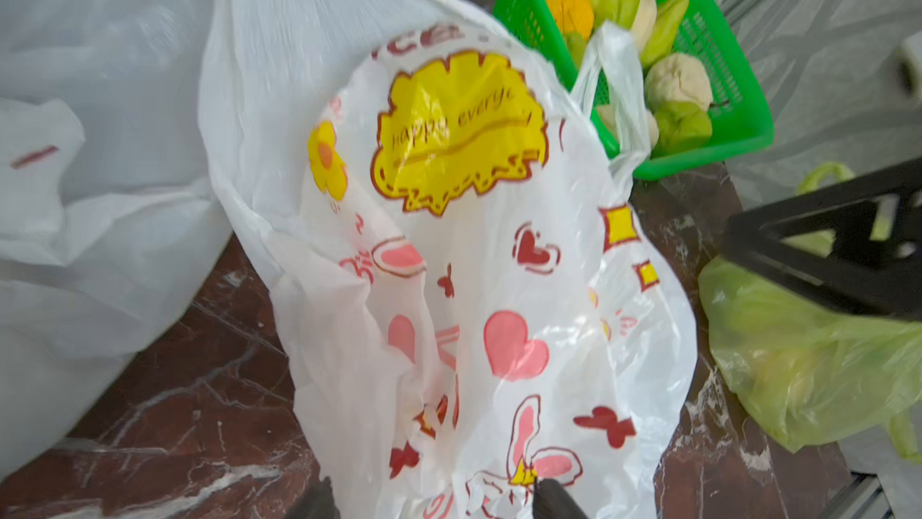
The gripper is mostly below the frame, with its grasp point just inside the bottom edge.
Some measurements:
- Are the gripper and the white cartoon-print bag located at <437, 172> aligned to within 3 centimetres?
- no
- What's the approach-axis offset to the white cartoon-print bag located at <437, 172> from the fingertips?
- 0.099 metres
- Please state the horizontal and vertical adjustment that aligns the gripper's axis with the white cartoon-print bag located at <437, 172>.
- 0.002 metres right and 0.067 metres up
